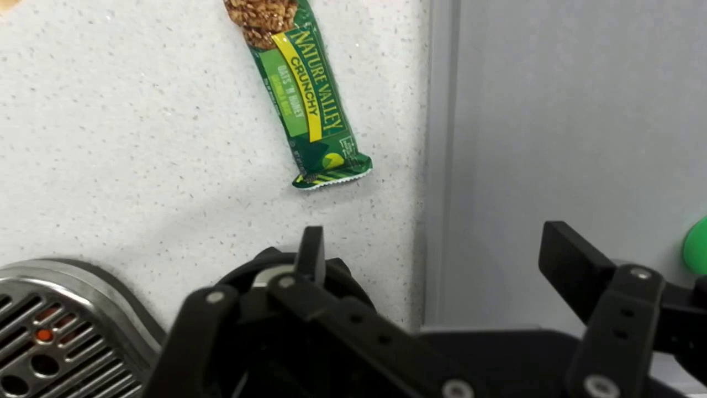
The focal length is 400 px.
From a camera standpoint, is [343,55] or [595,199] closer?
[343,55]

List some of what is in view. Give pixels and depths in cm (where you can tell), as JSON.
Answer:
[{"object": "black bowl", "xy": [351, 283]}, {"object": "green Nature Valley bar", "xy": [309, 99], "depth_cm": 24.7}, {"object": "grey tray", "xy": [514, 137], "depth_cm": 27.9}]

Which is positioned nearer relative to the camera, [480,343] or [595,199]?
[480,343]

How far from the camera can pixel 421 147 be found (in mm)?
282

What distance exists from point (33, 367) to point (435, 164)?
1.012 ft

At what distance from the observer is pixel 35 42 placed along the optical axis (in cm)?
25.3

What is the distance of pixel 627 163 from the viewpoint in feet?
0.94

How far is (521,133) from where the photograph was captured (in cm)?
27.8

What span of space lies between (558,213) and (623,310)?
0.23 m

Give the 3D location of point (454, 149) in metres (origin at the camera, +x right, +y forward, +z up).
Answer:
(0.068, 0.280, 0.031)

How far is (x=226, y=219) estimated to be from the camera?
0.30 meters

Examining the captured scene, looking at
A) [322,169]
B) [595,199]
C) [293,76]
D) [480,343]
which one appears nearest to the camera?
[480,343]

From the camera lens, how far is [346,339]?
0.08 metres

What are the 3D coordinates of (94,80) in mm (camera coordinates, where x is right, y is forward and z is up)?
(-170, 262, 74)

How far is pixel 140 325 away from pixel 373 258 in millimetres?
180

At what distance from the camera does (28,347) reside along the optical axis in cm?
27.2

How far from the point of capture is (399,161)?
0.935 ft

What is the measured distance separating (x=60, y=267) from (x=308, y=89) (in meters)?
0.21
